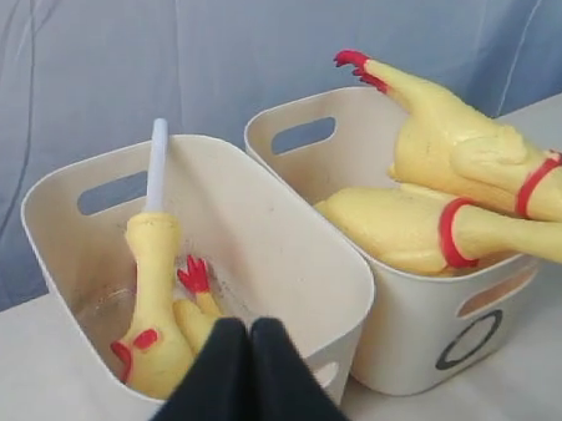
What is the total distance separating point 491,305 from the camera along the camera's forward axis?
461 millimetres

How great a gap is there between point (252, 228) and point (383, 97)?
191mm

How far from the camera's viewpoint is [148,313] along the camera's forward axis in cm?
40.9

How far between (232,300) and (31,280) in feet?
0.983

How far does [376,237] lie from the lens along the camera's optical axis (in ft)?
1.514

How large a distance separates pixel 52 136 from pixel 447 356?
428 millimetres

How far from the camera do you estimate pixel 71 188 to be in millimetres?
471

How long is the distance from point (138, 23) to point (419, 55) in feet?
1.434

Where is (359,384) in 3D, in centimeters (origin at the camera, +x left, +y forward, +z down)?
(-6.3, 50.6, 14.0)

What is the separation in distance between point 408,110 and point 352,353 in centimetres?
21.2

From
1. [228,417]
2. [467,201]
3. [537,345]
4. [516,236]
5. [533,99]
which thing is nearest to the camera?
[228,417]

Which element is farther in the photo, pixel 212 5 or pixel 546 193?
pixel 212 5

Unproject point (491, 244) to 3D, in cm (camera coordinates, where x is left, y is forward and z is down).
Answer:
(-14.1, 42.4, 2.3)

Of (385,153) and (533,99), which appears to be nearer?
(385,153)

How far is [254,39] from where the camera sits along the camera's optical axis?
0.693 m

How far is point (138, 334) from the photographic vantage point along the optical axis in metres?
0.400

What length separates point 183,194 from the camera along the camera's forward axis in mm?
539

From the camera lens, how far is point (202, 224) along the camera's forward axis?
560mm

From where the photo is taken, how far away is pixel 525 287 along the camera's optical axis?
0.474 meters

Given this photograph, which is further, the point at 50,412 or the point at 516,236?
the point at 50,412

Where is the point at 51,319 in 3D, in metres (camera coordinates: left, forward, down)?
(0.200, 0.530, 0.095)

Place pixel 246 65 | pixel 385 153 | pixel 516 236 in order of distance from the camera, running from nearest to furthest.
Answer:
pixel 516 236, pixel 385 153, pixel 246 65

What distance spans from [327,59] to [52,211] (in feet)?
1.440
